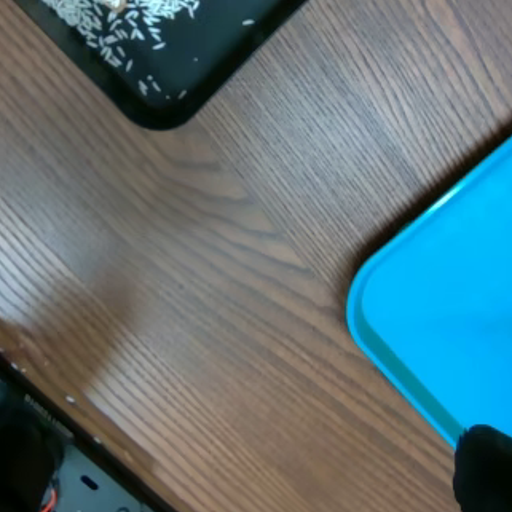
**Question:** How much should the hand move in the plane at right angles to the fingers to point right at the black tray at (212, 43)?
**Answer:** 0.000 metres to the right, 0.055 metres up

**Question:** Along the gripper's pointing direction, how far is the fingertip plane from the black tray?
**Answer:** roughly 0.252 metres

